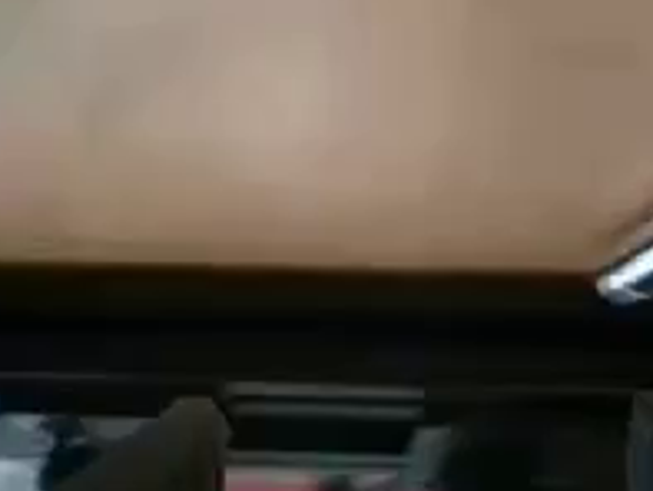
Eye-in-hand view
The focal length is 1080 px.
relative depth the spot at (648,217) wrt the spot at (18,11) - 38 mm
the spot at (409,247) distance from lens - 173 mm
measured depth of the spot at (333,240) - 172 mm
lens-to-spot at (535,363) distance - 177 mm
